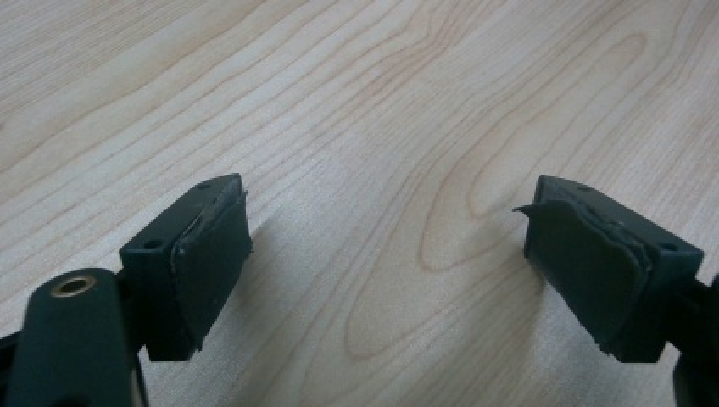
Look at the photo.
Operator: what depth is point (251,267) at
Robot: 10.1 centimetres
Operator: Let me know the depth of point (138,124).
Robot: 12.0 centimetres
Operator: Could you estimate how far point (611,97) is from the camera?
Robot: 12.6 centimetres
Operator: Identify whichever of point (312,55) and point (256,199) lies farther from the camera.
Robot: point (312,55)
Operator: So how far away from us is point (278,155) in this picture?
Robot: 11.5 centimetres
